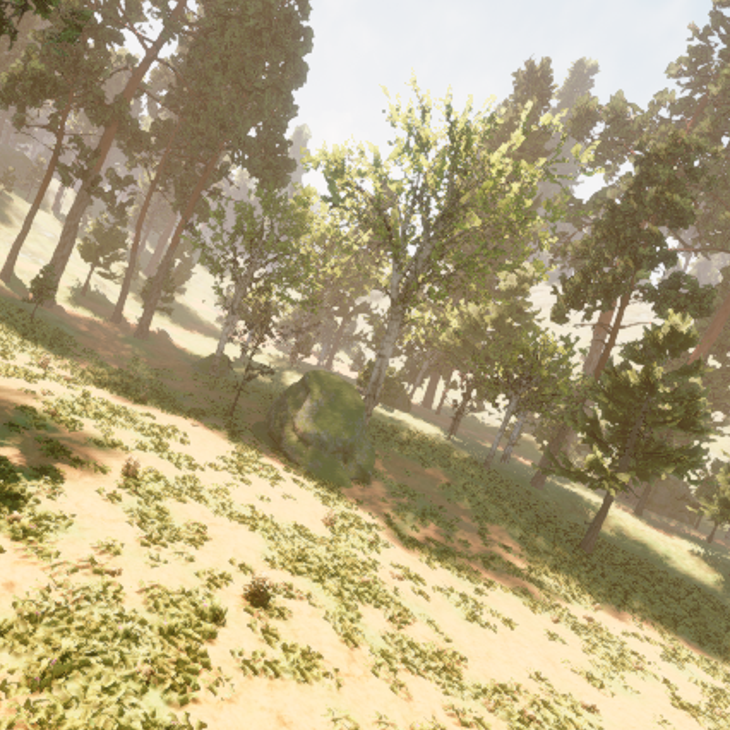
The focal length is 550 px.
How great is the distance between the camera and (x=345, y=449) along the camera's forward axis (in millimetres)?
31351

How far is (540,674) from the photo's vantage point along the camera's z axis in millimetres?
18798

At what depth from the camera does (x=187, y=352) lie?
4403 centimetres

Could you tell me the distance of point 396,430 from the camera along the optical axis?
3868 centimetres

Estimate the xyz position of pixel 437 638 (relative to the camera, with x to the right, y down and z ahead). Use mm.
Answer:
(2143, 8512, 17711)

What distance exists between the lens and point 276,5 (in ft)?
126

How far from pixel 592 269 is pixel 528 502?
15.1 metres

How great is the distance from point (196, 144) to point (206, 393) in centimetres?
1811

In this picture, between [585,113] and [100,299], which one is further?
[585,113]

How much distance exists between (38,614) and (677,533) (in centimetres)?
4380

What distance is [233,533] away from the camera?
17279 millimetres

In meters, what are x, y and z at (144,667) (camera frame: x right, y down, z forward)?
(-4.13, 5.64, 9.87)

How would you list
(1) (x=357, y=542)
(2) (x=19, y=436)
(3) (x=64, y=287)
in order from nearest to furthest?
(2) (x=19, y=436) → (1) (x=357, y=542) → (3) (x=64, y=287)

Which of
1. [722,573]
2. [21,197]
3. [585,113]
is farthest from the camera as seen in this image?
[21,197]

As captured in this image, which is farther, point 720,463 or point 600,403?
point 720,463

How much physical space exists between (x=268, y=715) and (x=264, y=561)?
20.0ft

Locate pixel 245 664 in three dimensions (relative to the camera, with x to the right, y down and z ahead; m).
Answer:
(-2.59, 6.37, 11.57)

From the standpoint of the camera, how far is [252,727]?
397 inches

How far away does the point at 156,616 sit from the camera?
11.7 metres

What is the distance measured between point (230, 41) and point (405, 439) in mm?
31096

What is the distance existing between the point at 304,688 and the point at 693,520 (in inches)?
2027

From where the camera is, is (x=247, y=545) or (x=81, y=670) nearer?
(x=81, y=670)

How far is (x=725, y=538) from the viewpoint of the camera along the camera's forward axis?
171 feet
